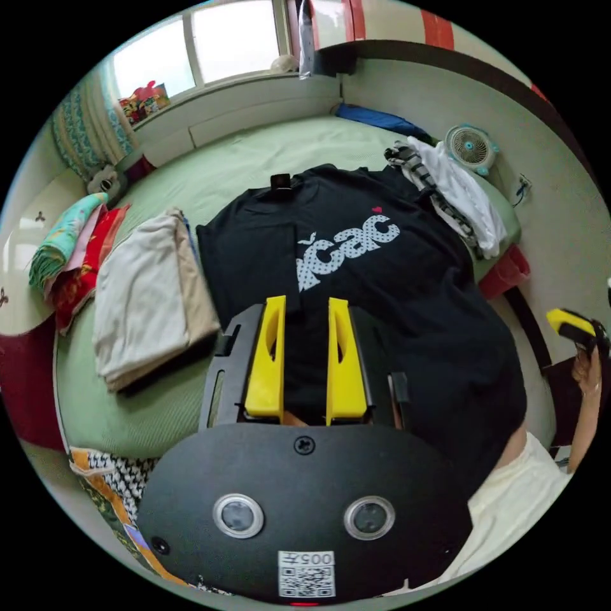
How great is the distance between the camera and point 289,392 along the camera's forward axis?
0.27 m

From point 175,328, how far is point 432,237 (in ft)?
1.81

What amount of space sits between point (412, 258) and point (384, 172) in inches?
13.52

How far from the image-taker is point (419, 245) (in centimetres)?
33.0

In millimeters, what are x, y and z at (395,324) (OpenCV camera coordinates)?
(145, 19, 284)

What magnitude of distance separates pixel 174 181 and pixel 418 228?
108.5 cm

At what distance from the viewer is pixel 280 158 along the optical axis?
544 mm

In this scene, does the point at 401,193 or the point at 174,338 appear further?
the point at 401,193

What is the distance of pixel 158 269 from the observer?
27.5 centimetres

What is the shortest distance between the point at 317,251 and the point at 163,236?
1.104ft

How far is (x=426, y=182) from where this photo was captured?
1.140ft

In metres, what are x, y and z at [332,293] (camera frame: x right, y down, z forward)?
(0.039, -0.034, 0.309)

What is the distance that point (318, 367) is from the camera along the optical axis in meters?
0.27

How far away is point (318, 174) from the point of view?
436 mm

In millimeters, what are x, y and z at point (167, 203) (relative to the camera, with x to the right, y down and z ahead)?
(-581, -445, 503)

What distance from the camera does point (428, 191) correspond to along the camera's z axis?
334 millimetres

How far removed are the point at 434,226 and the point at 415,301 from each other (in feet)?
0.72

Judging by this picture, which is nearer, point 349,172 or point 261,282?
point 261,282

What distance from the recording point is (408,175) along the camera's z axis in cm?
38.9

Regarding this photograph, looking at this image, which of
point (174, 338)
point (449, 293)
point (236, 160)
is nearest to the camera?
point (174, 338)

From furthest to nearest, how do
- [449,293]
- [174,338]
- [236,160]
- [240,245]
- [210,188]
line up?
1. [236,160]
2. [210,188]
3. [240,245]
4. [449,293]
5. [174,338]

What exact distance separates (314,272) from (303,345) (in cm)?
13.8

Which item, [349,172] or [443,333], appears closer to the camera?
[443,333]
